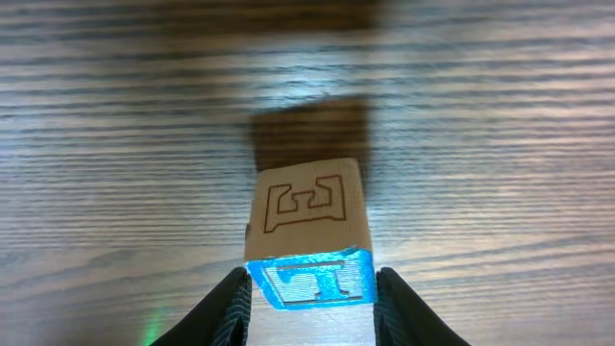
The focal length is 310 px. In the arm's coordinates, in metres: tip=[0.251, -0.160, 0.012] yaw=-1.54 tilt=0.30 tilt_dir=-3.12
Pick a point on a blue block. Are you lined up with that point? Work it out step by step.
Blue block: at (325, 279)
Going straight down, the gripper lands at: (306, 284)
Error right in the image ≈ 0.005 m
Error up in the image ≈ 0.016 m
Image right, in the arm's axes = (cos(yaw), sin(yaw)) = (cos(-1.54), sin(-1.54)) = (0.031, -1.000)
Image up, in the arm's axes = (-sin(yaw), cos(yaw)) = (1.000, 0.031)
Move = error right * image right + error up * image up = 0.005 * (0.031, -1.000) + 0.016 * (1.000, 0.031) = (0.016, -0.005) m
Goal = tip + move = (0.251, -0.160) + (0.016, -0.005) = (0.267, -0.165) m
Distance to move = sqrt(0.016^2 + (-0.005)^2) = 0.017 m
Lined up (within 0.02 m)? 0.017 < 0.02, so yes
